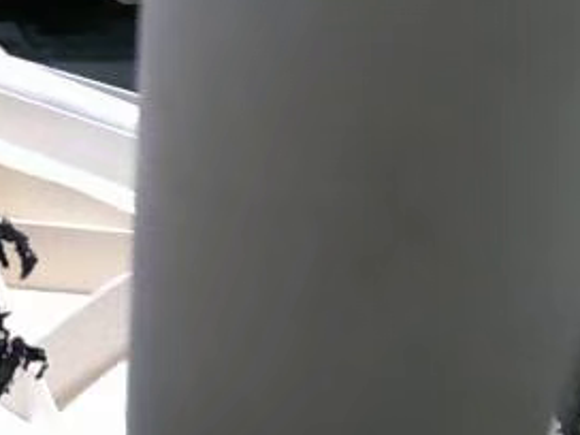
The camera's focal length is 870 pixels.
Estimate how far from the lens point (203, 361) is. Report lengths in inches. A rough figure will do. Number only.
3
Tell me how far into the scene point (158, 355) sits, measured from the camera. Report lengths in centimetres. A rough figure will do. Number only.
8
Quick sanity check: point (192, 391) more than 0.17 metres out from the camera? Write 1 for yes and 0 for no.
0
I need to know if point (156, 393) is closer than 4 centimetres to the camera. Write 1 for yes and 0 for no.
0
